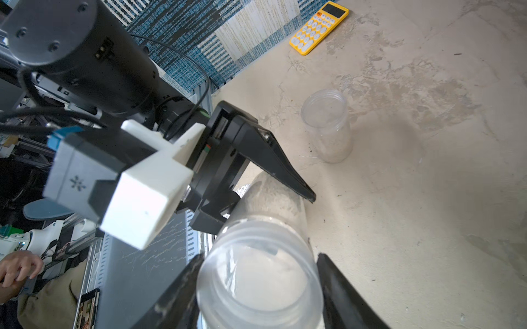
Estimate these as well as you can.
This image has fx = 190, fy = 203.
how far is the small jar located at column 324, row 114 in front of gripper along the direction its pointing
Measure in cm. 20.2
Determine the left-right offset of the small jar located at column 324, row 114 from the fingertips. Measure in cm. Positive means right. +8.9
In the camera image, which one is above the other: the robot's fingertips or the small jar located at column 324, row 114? the small jar located at column 324, row 114
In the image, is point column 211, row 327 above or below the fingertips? below
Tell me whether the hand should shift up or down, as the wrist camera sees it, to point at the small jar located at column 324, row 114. up
